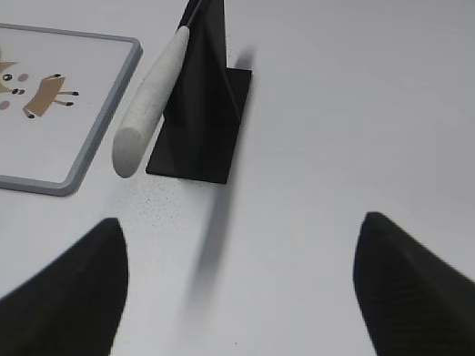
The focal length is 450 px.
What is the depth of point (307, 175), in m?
0.425
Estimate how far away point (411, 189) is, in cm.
41.5
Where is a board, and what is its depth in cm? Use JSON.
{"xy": [31, 127], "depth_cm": 45.1}
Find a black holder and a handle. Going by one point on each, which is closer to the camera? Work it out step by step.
Black holder: pixel (203, 113), depth: about 41.3 cm
Handle: pixel (140, 120), depth: about 26.8 cm
Compare the depths: 26.8 < 41.3
Closer: handle
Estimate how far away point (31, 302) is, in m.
0.078
